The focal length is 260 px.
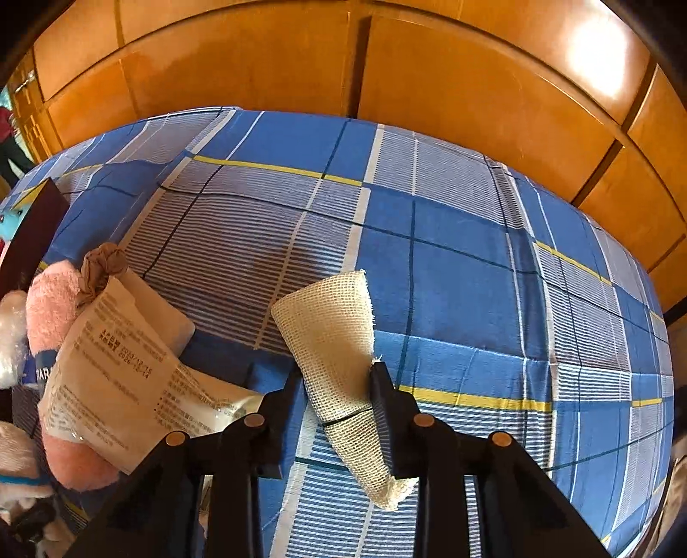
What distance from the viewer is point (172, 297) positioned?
14.3 cm

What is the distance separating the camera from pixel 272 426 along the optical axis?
77mm

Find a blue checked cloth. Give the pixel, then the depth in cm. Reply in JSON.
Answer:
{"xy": [451, 266], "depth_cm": 17.6}

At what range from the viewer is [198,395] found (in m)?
0.094

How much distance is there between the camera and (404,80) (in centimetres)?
22.7

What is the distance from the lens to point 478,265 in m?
0.180

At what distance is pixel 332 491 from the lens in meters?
0.106

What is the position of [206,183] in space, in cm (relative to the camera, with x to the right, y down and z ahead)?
(-11.2, -10.0, 19.0)

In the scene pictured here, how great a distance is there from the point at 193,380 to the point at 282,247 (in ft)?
0.333

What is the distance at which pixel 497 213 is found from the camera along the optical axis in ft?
0.696

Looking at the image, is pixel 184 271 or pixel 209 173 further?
pixel 209 173

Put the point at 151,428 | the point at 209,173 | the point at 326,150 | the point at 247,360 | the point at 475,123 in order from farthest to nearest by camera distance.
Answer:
the point at 475,123, the point at 326,150, the point at 209,173, the point at 247,360, the point at 151,428

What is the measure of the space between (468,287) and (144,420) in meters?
0.202

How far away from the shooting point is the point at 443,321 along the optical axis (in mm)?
155

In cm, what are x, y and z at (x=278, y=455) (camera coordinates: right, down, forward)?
(-1.7, 4.5, 6.6)

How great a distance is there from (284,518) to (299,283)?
0.133 m

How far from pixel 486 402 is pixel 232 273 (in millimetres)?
176

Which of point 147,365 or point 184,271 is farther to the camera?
point 184,271
